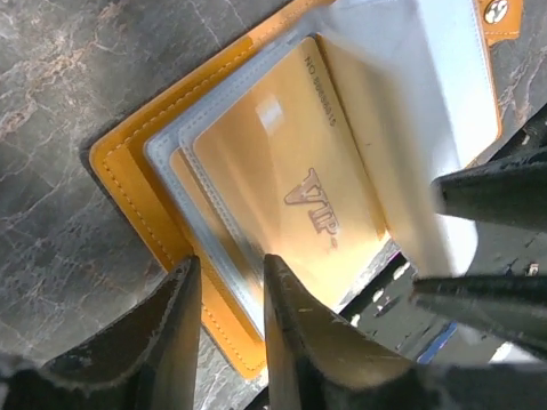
- Camera distance of point (54, 217), in centimetres? Just the number.
= 12
- How far is it from point (17, 63) over to point (54, 217), in centimetres? Just the number.
= 4
- Depth estimate for point (460, 65), please. Measure in centimetres. Just the number.
= 18
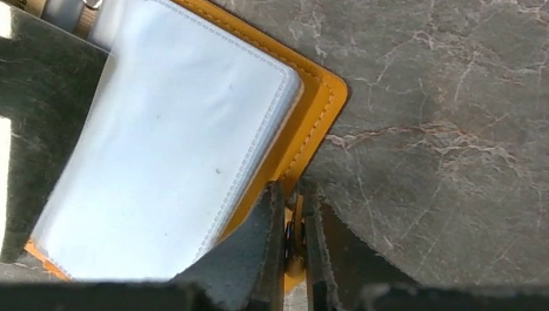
- Camera distance of point (362, 200), in centimetres? Just the number.
= 15
- How far is it from point (543, 99) over to point (29, 15), in centimetres? Just the number.
= 15
- Depth estimate for point (18, 47), please. Measure in centimetres. Just the number.
= 15
